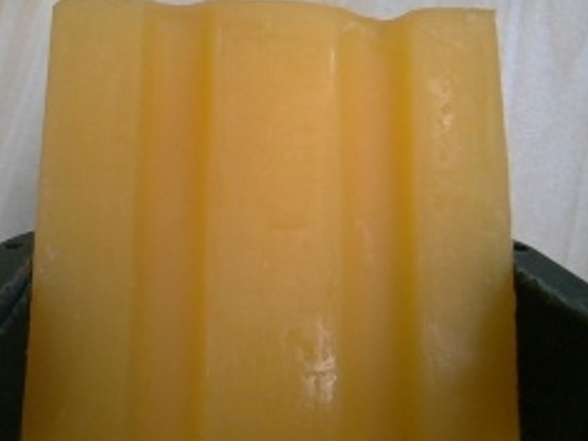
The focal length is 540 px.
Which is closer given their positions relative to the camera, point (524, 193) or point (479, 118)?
point (479, 118)

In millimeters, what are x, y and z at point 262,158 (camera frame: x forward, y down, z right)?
(77, -9, -5)

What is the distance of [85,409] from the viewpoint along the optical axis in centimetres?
6.9

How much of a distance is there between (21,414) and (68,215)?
29mm

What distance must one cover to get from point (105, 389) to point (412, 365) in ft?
0.137

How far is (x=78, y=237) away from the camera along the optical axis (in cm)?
7.2

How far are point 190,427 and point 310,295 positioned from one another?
0.024 m

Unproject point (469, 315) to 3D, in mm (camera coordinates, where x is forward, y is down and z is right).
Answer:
(79, 13, 24)

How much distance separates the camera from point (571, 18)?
6.46 inches

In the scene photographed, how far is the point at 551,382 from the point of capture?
7.8 cm

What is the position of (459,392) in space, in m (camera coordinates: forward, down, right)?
(0.077, 0.023, 0.022)

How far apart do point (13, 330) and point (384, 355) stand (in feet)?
0.166

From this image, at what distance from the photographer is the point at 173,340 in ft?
0.235

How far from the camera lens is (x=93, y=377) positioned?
0.228 ft

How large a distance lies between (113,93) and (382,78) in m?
0.039

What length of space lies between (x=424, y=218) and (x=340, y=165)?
14 millimetres

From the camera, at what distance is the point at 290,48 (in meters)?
0.079

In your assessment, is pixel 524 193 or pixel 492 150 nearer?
pixel 492 150

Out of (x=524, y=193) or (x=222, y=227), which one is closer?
(x=222, y=227)

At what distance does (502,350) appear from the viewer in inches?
3.14

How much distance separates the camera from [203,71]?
0.255 feet
